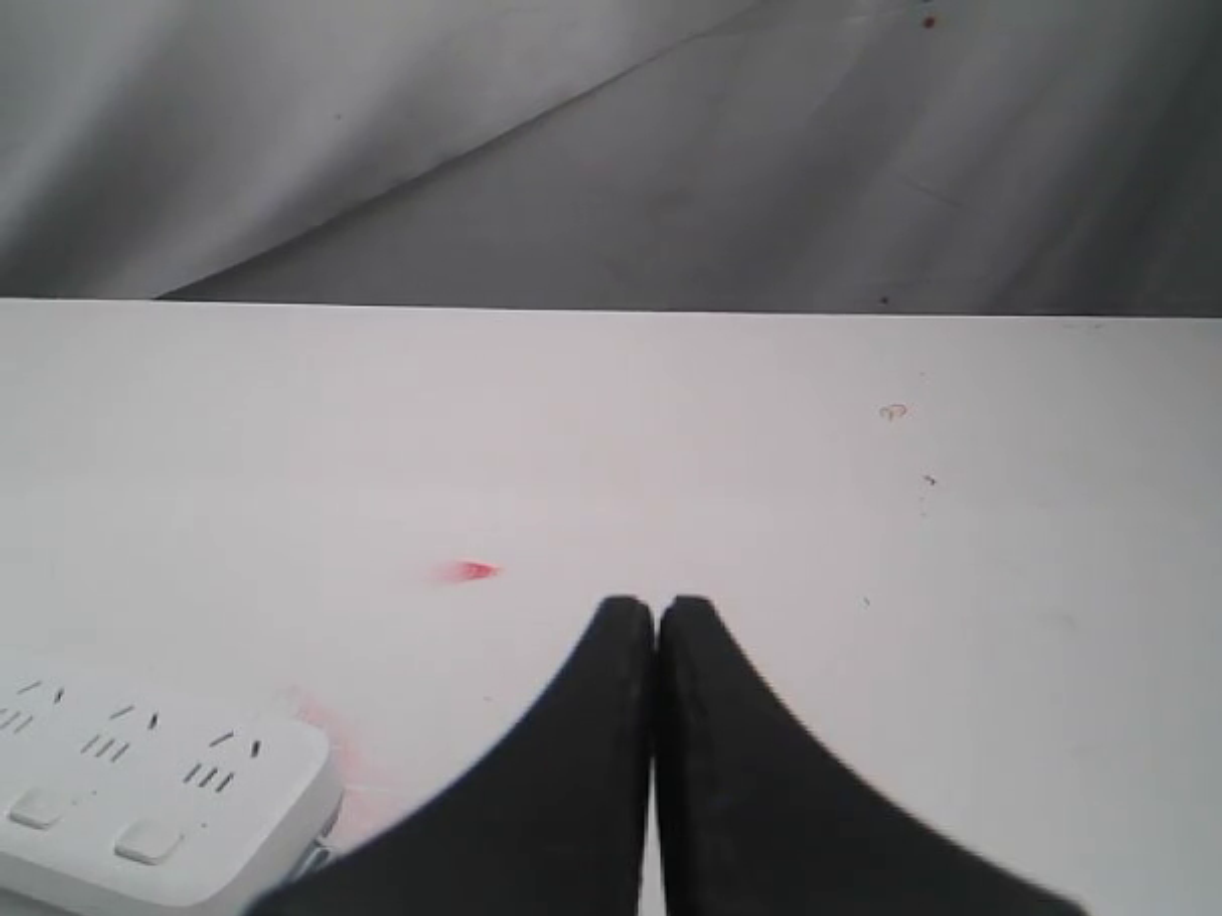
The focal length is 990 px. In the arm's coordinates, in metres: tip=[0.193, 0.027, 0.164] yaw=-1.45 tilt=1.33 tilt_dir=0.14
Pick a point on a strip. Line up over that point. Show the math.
Strip: at (139, 808)
Going straight down, the gripper lands: below the picture
Offset right in the picture ~ -0.158 m
Offset up in the picture ~ 0.107 m
Picture right, in the arm's axes = (cos(yaw), sin(yaw)) = (cos(-1.45), sin(-1.45)) = (0.121, -0.993)
Picture up, in the arm's axes = (-sin(yaw), cos(yaw)) = (0.993, 0.121)
Move = offset right * picture right + offset up * picture up = -0.158 * (0.121, -0.993) + 0.107 * (0.993, 0.121) = (0.087, 0.170) m
Target = tip + move = (0.193, 0.027) + (0.087, 0.170) = (0.280, 0.197) m
Distance to move = sqrt(0.087**2 + 0.170**2) = 0.191 m
Lined up already (within 0.02 m)? 0.191 >= 0.02, so no
